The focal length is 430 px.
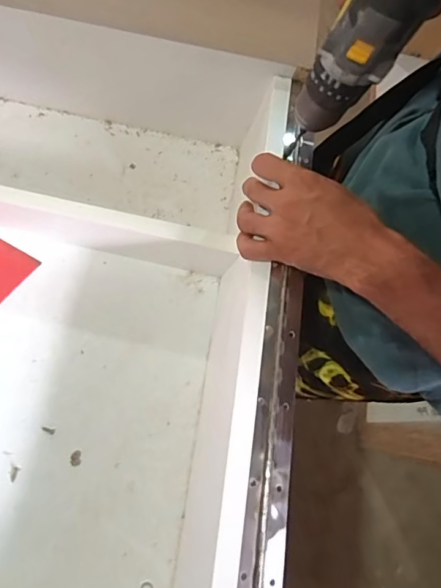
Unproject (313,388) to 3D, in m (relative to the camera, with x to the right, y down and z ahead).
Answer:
(0.105, 0.106, 0.578)

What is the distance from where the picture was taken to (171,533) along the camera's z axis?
51.4 cm

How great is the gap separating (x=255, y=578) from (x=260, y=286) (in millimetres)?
230

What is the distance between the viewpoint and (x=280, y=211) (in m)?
0.397

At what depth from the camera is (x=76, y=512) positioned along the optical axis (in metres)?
0.496

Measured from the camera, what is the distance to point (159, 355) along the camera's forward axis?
21.90 inches

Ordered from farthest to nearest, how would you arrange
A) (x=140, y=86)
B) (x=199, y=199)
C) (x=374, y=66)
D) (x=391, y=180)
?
(x=199, y=199), (x=140, y=86), (x=391, y=180), (x=374, y=66)

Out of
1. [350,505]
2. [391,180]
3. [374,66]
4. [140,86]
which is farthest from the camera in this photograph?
[350,505]

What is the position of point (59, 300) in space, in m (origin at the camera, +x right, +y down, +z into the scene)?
(-0.209, 0.005, 0.540)

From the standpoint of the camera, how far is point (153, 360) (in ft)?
1.816

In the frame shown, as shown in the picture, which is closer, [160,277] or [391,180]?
[391,180]

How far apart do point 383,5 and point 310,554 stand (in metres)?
1.119

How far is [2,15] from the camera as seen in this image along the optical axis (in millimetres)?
434

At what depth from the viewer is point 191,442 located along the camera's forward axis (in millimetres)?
538

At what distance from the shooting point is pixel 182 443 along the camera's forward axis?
0.537 meters

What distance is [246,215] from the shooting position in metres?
0.441

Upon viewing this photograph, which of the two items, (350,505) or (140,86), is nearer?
(140,86)

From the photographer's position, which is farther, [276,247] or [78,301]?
[78,301]

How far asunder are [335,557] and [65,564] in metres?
0.799

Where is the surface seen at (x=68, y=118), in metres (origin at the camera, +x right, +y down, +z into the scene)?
(-0.229, -0.266, 0.592)

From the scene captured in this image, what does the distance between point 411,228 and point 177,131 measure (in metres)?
0.362

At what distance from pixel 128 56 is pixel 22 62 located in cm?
15.4

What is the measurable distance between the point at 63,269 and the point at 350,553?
946mm
